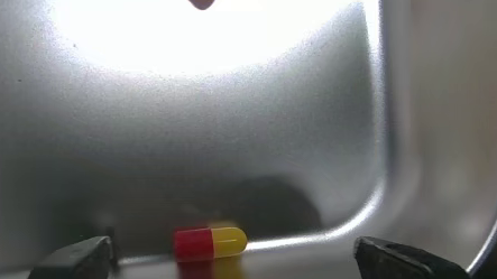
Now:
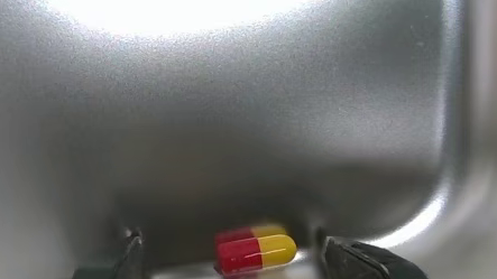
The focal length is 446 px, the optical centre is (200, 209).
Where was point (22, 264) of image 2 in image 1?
out of view
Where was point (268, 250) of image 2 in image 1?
[220, 239]
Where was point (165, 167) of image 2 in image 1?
[125, 159]
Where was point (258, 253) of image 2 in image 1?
[211, 242]
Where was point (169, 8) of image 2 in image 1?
[133, 20]
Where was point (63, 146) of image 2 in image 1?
[33, 136]
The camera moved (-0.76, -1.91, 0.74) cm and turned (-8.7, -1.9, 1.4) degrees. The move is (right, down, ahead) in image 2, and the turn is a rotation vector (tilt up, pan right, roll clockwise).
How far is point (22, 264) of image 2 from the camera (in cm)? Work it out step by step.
Match in image 1: out of view, so can't triangulate
Depth by eye ≈ 10.7 cm
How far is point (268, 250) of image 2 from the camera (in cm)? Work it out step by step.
Match in image 1: (220, 239)
Lens distortion: small
With the camera's turn undone = (220, 239) rotated by (8.7, 1.9, -1.4) degrees = (235, 170)
Parallax in y = 170 - 250 = -80 px
Pixels from centre = 170 - 209 = -39 px
Depth = (focal length × move down - pixels from centre × move ahead) / parallax = (446 × (-1.91) - (-39) × 0.74) / (-80) = (-851.86 - (-28.86)) / (-80) = -823 / (-80) = 10.3 cm
